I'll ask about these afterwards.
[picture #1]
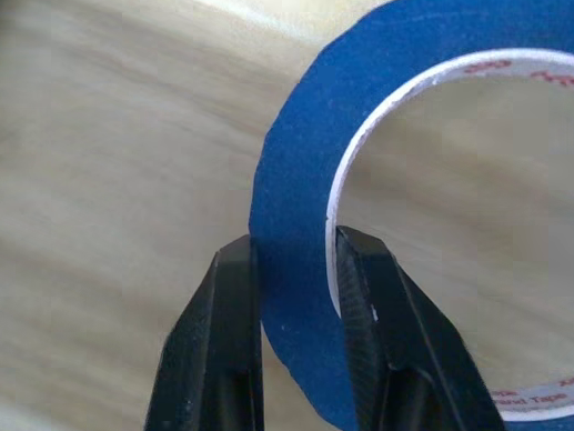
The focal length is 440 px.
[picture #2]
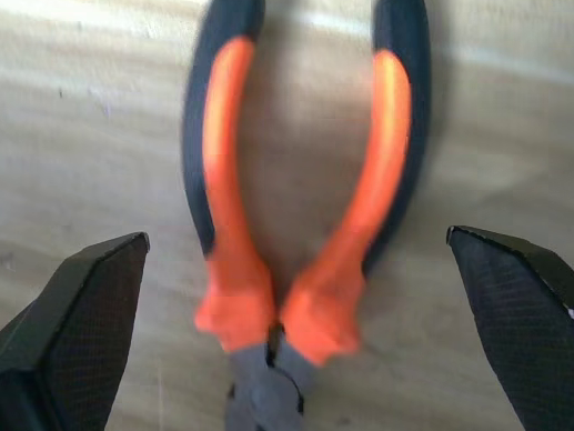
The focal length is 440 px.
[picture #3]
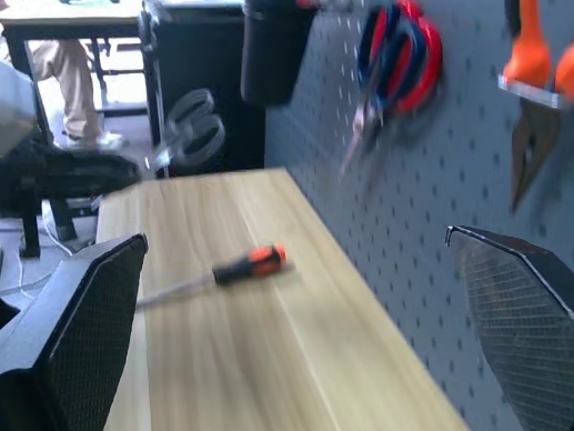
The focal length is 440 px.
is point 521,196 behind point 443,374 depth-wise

No

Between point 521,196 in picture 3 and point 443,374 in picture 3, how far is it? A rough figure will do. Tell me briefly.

About 19 cm, straight-line.

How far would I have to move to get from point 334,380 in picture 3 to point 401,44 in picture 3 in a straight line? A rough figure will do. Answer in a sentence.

My estimate is 27 cm.

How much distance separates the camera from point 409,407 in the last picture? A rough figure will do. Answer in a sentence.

Its depth is about 36 cm.

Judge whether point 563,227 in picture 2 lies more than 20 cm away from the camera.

No

